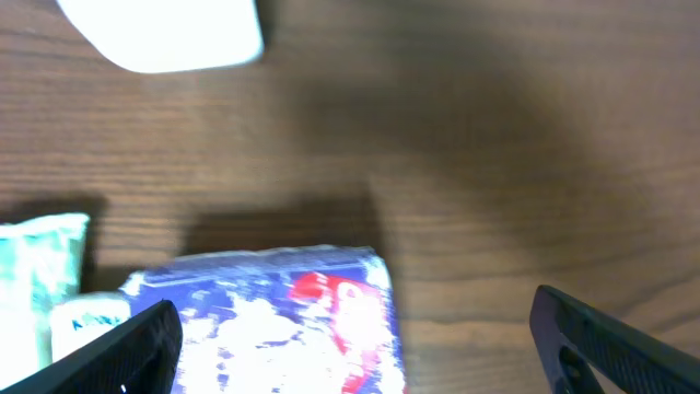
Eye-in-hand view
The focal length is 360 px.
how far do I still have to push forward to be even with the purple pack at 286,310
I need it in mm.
50
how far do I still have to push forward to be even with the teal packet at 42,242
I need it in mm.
83
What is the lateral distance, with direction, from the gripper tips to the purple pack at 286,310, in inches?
1.1 left
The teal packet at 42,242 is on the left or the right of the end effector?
left
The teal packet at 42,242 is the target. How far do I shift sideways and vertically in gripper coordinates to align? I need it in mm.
159 left, then 27 down
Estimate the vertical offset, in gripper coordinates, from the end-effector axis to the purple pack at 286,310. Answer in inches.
1.6 down
